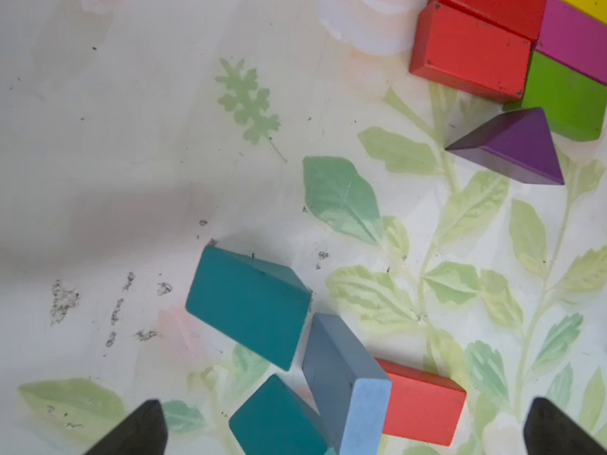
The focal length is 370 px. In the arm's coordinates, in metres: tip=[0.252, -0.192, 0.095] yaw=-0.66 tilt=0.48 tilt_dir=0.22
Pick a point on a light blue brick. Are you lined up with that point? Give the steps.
Light blue brick: at (348, 381)
Spot straight below the gripper: (294, 306)
Offset right in the picture ≈ 0.012 m
Offset up in the picture ≈ -0.010 m
Picture right, in the arm's axes = (cos(yaw), sin(yaw)) = (cos(-0.66), sin(-0.66)) = (0.790, -0.613)
Picture up, in the arm's axes = (-sin(yaw), cos(yaw)) = (0.613, 0.790)
Move = offset right × picture right + offset up × picture up = 0.012 × (0.790, -0.613) + (-0.010) × (0.613, 0.790) = (0.003, -0.015) m
Target = tip + move = (0.252, -0.192) + (0.003, -0.015) = (0.255, -0.207) m
Length of the move = √(0.003² + (-0.015)²) = 0.015 m
Lined up (within 0.02 m)? 0.015 < 0.02, so yes
